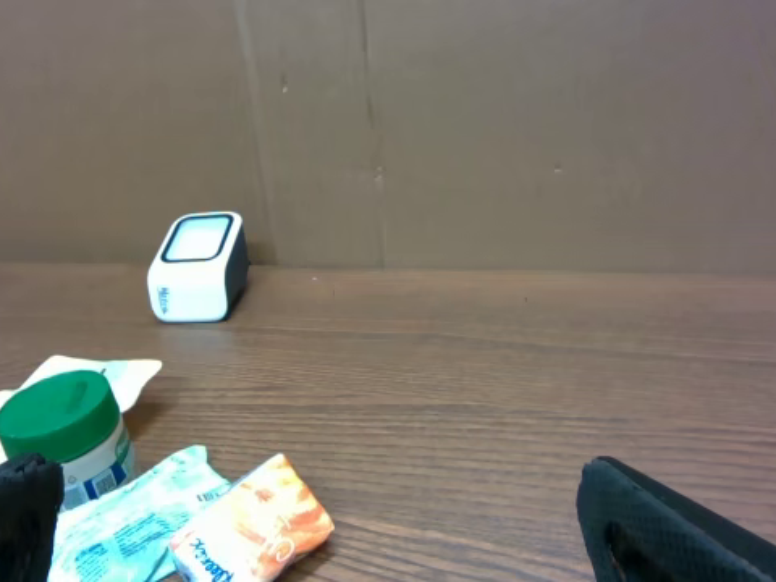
How much up-down offset separates the packet at pixel (264, 526) from the TCP's approach line in the tool frame (centimeters)? Tell me briefly.
Answer: Estimate: 15.6 cm down.
if the hand moves 30 cm straight ahead, does it still fall short of the jar
Yes or no?
Answer: No.
gripper to the jar: go left or go right? Tell me briefly.
Answer: Left, I think.
How far left/right must the TCP travel to sit in line with the packet at pixel (264, 526) (centimeters)? Tell me briefly.
Answer: Probably 3.5 cm to the left.
Along the approach vector, what's the offset from the TCP to the packet at pixel (264, 526) (centimeters)? Tell me briefly.
Answer: The packet at pixel (264, 526): 12.5 cm.
